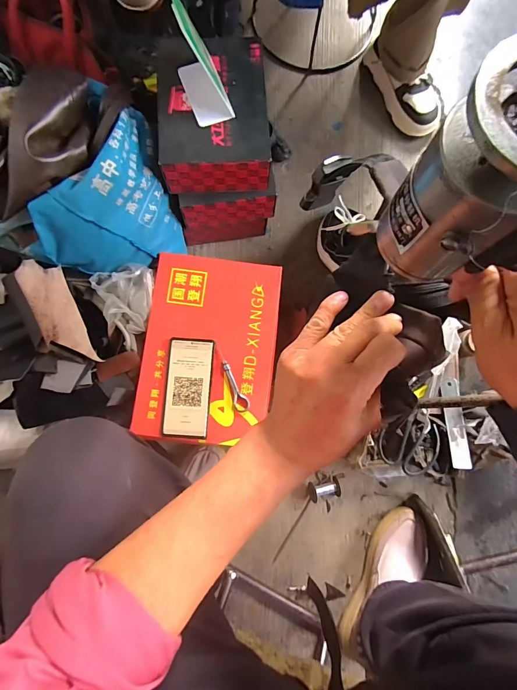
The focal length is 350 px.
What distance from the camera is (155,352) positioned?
579 millimetres

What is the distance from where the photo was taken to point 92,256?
54.2 centimetres

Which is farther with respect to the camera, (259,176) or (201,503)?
(259,176)

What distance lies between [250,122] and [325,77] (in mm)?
367

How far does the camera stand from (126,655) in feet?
0.72

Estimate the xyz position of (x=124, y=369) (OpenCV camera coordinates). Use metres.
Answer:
(-0.225, 0.042, 0.593)

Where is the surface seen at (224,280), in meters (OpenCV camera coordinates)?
(-0.058, -0.110, 0.600)

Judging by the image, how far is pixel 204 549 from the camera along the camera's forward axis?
0.26 metres

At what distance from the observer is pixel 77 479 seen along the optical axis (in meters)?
0.28

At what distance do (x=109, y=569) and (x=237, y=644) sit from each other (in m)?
0.21

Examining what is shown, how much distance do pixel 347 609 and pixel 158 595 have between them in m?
0.54

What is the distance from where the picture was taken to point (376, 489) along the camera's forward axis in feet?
2.22

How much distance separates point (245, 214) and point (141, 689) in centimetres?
61.6

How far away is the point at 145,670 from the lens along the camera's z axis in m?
0.23

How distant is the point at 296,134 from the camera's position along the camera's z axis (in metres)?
0.75

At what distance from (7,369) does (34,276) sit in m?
0.15

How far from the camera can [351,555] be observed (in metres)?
0.66

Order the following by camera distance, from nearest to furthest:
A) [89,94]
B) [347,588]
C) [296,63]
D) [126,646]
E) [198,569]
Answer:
[126,646] < [198,569] < [89,94] < [347,588] < [296,63]

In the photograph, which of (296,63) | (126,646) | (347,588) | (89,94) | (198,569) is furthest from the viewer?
(296,63)

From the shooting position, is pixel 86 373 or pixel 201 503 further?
pixel 86 373

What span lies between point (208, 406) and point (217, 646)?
0.984 ft

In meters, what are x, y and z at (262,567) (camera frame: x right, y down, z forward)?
(0.008, 0.403, 0.641)

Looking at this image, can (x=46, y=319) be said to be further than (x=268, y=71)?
No
